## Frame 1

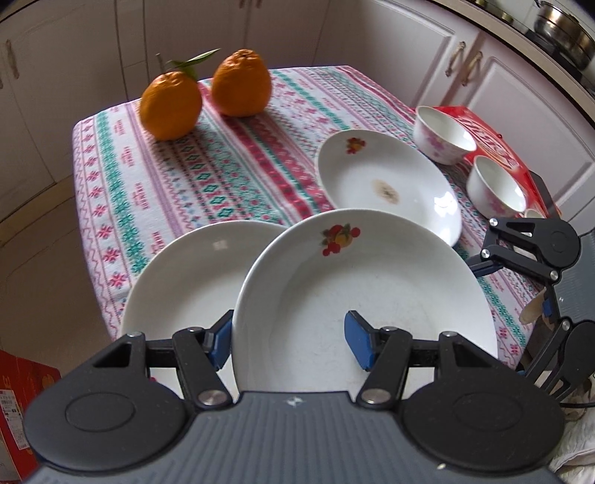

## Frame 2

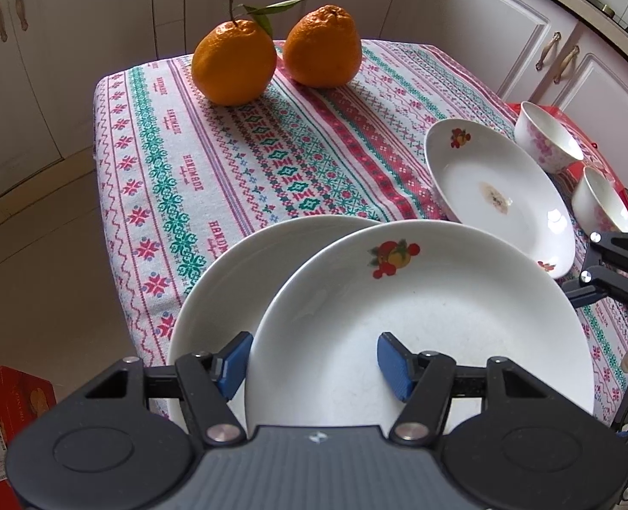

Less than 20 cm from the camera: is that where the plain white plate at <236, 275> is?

yes

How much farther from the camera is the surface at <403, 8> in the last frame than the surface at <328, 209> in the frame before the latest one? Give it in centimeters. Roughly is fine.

60

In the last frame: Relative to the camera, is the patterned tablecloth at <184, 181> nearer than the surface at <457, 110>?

yes

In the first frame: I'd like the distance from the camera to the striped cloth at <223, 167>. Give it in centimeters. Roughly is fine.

28

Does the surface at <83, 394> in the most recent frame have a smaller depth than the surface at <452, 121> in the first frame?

yes

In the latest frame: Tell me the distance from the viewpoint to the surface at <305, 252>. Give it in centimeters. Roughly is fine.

17

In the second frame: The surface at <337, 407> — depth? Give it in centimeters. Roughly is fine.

14

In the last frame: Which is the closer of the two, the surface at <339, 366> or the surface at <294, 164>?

surface at <339, 366>

